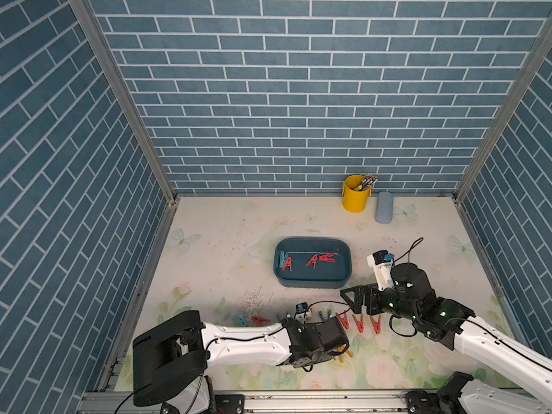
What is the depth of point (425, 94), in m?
0.94
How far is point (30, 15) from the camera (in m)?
0.62
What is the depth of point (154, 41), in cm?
82.3
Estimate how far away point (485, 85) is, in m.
0.92
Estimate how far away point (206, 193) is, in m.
1.26
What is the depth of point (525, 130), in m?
0.92
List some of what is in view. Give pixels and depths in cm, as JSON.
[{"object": "pens in yellow cup", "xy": [369, 181], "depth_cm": 104.7}, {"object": "grey blue cylinder case", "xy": [385, 200], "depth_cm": 119.1}, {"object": "yellow pen cup", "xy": [355, 202], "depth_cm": 116.6}]
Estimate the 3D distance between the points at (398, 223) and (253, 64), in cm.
73.3
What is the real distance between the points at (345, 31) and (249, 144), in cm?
47.6
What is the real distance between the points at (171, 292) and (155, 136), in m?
0.54
